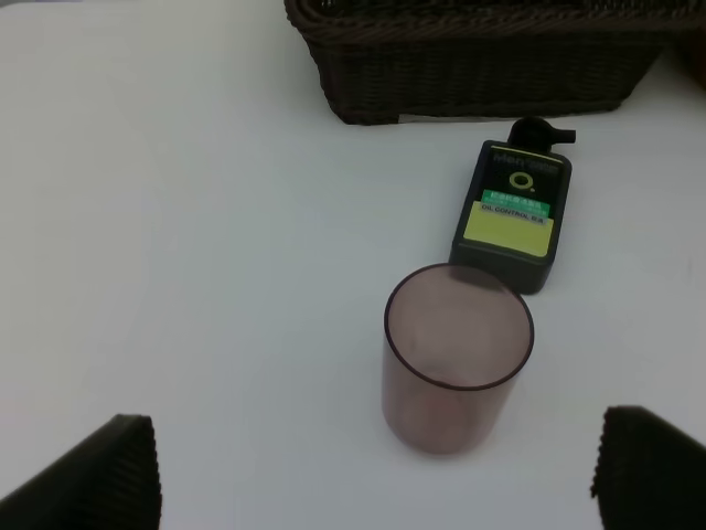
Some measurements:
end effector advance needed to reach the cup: 217mm
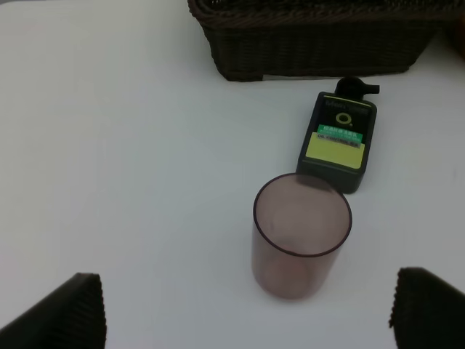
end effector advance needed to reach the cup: 217mm
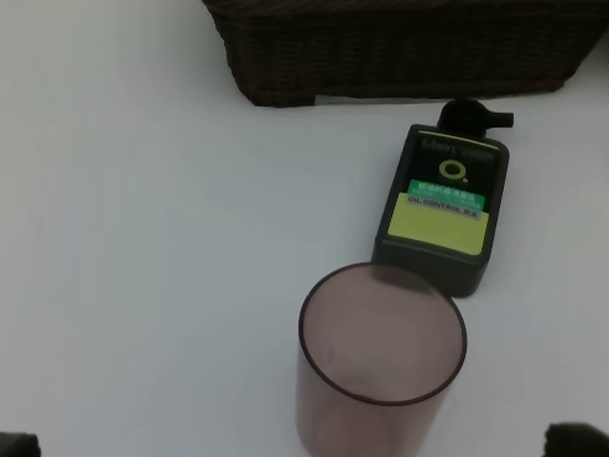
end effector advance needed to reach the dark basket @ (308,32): 393mm
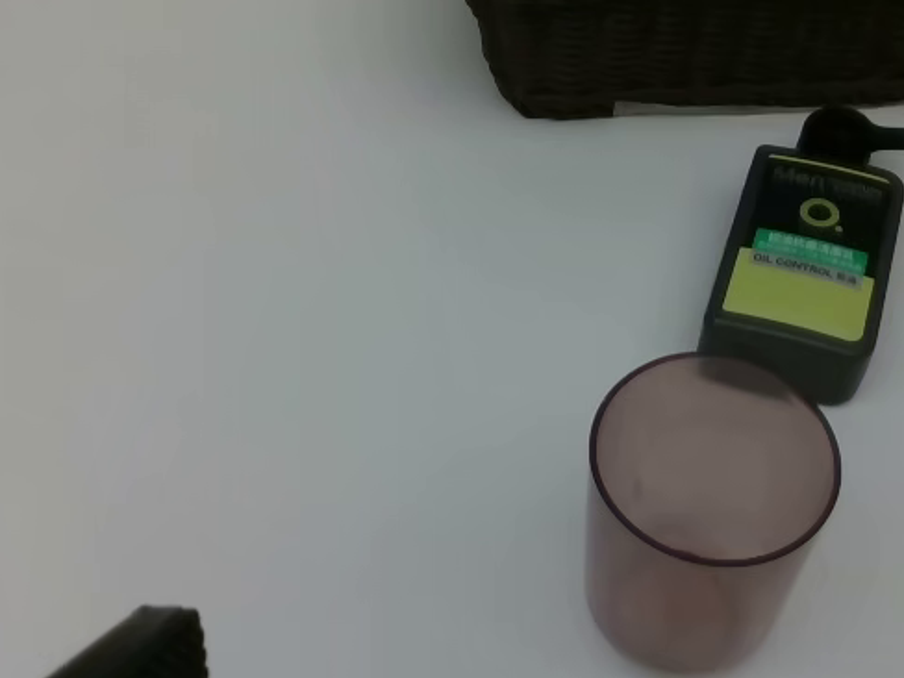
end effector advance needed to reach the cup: 217mm
